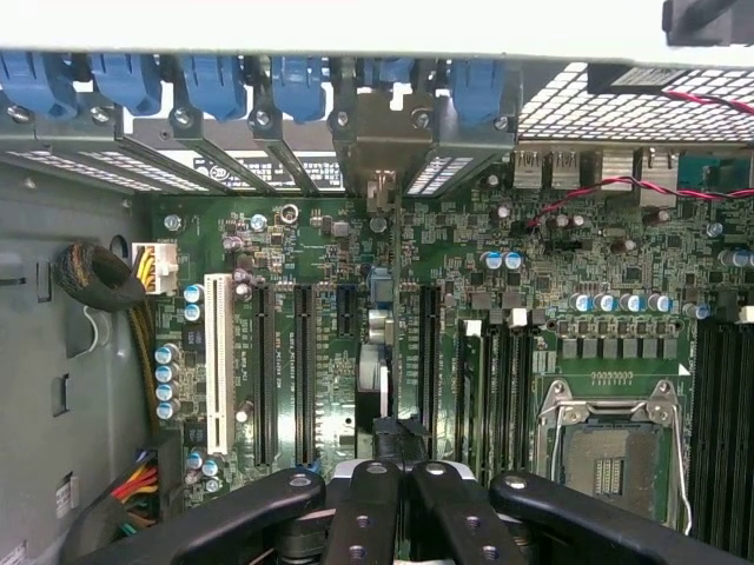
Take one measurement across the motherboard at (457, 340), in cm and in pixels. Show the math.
True span ≈ 27.4 cm
Endpoints: (157, 326), (696, 352)
Span in the image = √((696 − 157)² + (352 − 326)²) = 540 px
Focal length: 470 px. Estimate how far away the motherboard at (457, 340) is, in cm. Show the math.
Distance from the camera = focal length × true span ÷ span in the image = 470 × 27.4 ÷ 540 = 23.8 cm
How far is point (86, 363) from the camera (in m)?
0.186
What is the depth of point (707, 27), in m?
0.079
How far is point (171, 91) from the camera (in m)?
0.114
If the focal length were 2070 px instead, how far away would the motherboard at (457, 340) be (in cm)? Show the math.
Distance from the camera = focal length × true span ÷ span in the image = 2070 × 27.4 ÷ 540 = 105.0 cm
